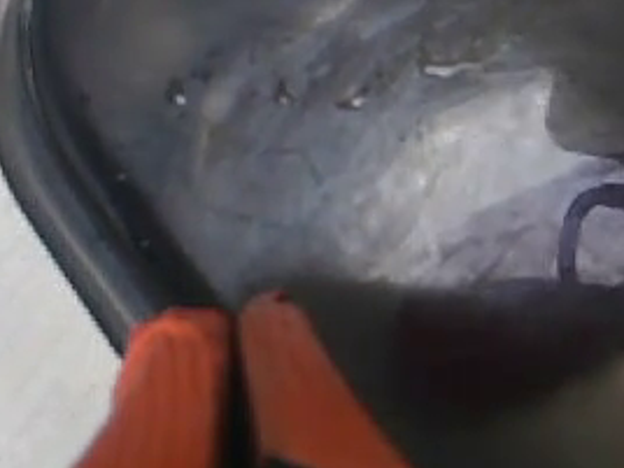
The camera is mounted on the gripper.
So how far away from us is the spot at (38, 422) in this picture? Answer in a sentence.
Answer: From the look of it, the spot at (38, 422) is 19.7 cm from the camera.
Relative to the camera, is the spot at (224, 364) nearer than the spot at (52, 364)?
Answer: yes
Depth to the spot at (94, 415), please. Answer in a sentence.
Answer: Seen from the camera, the spot at (94, 415) lies at a depth of 19.7 cm.
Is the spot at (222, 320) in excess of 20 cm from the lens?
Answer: no
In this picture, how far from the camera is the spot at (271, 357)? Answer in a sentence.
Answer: The distance between the lens and the spot at (271, 357) is 10.4 cm.
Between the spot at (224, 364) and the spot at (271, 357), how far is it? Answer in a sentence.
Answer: The spot at (224, 364) lies at a distance from the spot at (271, 357) of about 0.4 cm.
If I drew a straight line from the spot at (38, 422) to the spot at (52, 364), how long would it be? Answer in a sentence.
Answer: The direct distance between the spot at (38, 422) and the spot at (52, 364) works out to 1.0 cm.
